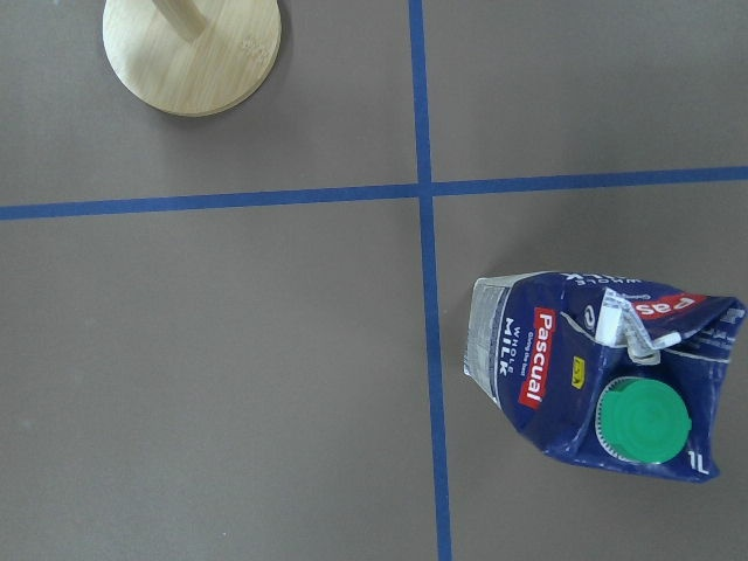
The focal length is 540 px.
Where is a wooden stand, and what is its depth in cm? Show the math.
Location: (193, 57)
Edges: (109, 58), (275, 58)
Span in the image = 275 − 109 = 166 px
Physical span ≈ 11.9 cm
Depth = focal length × physical span / span in the image = 540 × 11.9 / 166 = 38.7 cm
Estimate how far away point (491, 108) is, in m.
0.39
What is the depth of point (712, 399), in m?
0.22
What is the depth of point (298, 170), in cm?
39.5
